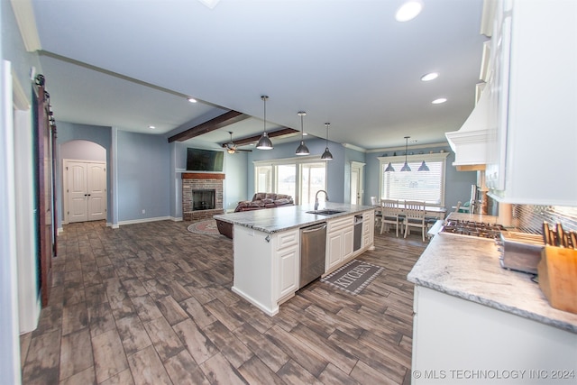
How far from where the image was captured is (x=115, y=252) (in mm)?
4016

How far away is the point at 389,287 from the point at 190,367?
2.35 meters

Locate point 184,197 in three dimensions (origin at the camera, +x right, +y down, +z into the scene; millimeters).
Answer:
(-3370, 175, 7059)

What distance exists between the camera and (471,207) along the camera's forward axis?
373 centimetres

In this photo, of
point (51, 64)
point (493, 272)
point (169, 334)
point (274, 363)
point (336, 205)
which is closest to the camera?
point (493, 272)

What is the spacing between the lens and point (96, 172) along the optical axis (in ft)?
22.5

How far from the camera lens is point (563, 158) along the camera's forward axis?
2.62 feet

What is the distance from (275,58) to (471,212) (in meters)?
3.90

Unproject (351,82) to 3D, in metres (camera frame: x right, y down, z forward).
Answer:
(0.70, -1.24, 2.45)

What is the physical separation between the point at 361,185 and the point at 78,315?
22.4 ft

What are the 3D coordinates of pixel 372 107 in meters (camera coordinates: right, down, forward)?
(1.26, -1.27, 3.26)

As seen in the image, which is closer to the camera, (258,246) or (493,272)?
(493,272)

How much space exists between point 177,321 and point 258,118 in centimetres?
352

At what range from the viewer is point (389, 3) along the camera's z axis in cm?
137

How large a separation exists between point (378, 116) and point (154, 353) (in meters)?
4.12

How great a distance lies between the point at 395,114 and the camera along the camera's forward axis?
3.54 m

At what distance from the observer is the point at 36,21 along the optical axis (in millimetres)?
1588

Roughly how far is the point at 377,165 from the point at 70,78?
714 cm

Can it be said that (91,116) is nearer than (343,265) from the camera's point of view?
No

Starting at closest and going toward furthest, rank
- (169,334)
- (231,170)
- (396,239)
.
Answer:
(169,334) < (396,239) < (231,170)

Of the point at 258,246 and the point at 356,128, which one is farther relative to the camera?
the point at 356,128

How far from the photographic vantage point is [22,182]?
1.90 meters

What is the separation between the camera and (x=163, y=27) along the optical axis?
160 cm
